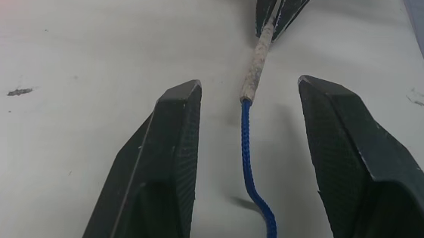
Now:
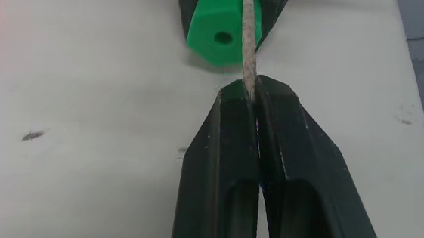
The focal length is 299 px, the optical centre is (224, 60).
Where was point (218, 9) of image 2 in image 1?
moved
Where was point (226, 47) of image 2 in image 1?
moved
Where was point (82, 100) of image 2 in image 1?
[78, 61]
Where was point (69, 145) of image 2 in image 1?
[60, 103]
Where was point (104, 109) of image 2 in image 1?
[102, 70]
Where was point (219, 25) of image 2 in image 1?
moved
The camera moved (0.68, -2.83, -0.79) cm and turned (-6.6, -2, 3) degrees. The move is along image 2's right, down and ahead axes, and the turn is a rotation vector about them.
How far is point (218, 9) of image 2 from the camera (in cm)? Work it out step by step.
In image 1: it moved, so can't triangulate
Depth by eye: about 12.3 cm
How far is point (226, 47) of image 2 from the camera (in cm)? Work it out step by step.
In image 1: it moved, so can't triangulate
Depth by eye: about 13.2 cm
